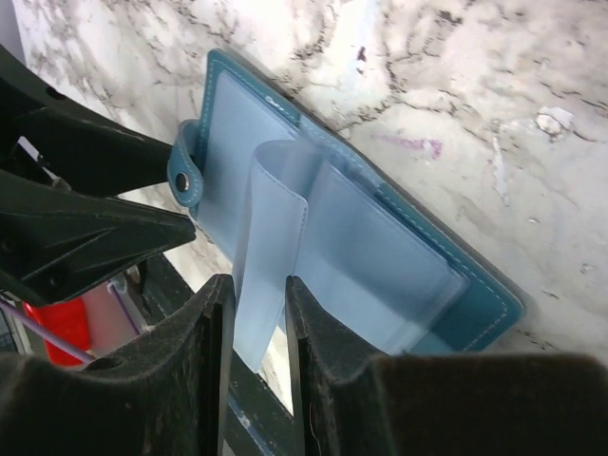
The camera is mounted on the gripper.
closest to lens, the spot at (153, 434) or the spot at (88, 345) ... The spot at (153, 434)
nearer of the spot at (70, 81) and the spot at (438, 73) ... The spot at (438, 73)
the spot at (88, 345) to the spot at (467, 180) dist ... 33.2 inches
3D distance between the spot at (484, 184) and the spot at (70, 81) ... 15.9 inches
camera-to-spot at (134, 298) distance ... 17.2 inches
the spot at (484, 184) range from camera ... 4.8 inches
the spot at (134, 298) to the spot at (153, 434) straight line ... 16.5 inches
